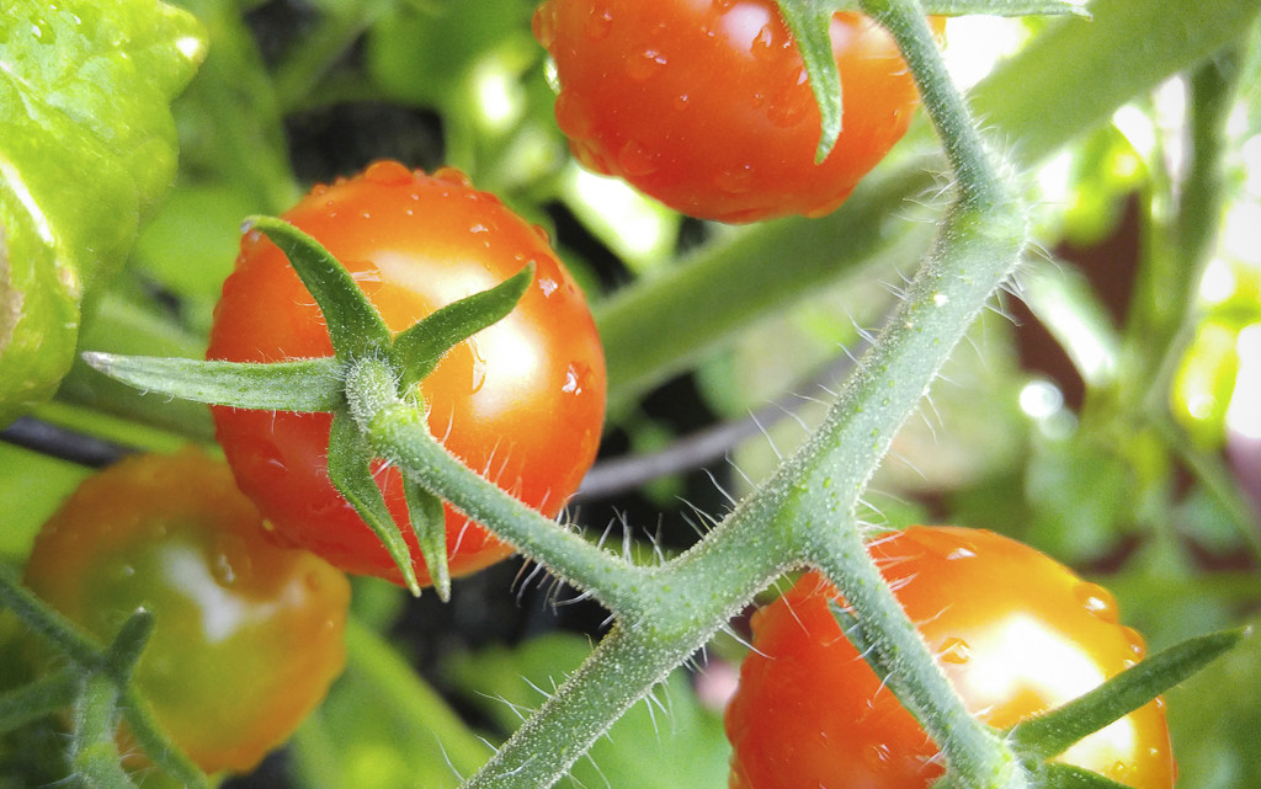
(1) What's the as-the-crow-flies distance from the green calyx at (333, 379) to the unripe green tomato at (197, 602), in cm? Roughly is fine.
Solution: 4
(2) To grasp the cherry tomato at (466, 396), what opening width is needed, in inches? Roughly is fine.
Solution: 1
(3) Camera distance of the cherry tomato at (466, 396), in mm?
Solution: 104
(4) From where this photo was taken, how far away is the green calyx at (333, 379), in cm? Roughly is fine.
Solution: 9
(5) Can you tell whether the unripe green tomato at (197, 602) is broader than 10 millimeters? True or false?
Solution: True.
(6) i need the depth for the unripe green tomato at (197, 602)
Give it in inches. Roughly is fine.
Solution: 5
